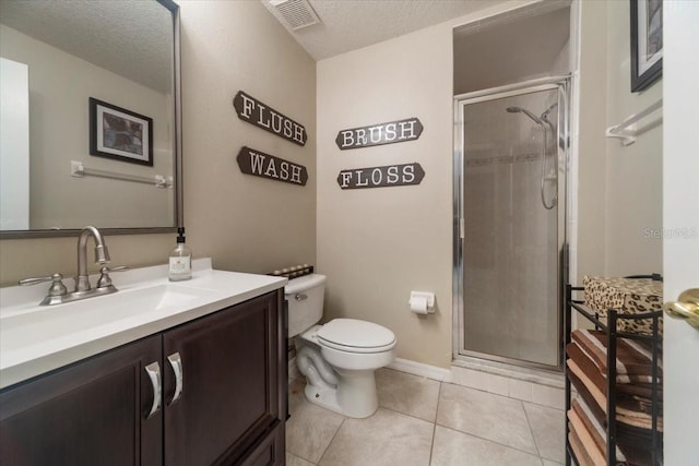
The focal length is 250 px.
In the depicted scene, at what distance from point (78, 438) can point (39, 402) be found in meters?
0.11

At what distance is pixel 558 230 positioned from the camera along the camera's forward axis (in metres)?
1.59

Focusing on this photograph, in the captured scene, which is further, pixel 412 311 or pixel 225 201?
pixel 412 311

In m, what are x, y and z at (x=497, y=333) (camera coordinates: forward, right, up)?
(1.89, 1.12, -0.76)

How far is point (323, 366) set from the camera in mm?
1537

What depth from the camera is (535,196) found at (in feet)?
5.75

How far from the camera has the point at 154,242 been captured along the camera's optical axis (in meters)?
1.03

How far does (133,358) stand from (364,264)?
1.51 metres

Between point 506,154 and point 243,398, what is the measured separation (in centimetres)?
213

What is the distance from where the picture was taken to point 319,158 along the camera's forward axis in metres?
2.04

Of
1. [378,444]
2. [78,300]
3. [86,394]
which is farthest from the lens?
[378,444]

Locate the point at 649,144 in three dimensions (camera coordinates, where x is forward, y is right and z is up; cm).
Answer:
(100, 120, 35)

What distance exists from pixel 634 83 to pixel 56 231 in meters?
2.24

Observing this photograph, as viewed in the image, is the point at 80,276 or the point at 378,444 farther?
the point at 378,444

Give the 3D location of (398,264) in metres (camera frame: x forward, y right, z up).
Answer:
(1.82, 0.35, -0.23)

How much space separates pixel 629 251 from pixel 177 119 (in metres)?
2.10

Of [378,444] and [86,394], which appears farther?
[378,444]

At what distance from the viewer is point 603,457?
78 cm

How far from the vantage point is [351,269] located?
1967 mm

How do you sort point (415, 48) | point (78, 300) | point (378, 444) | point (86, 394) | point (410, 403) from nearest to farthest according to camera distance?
point (86, 394) < point (78, 300) < point (378, 444) < point (410, 403) < point (415, 48)

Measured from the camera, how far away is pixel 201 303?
669mm

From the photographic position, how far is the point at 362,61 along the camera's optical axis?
1.90m

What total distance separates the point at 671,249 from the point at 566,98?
151 centimetres
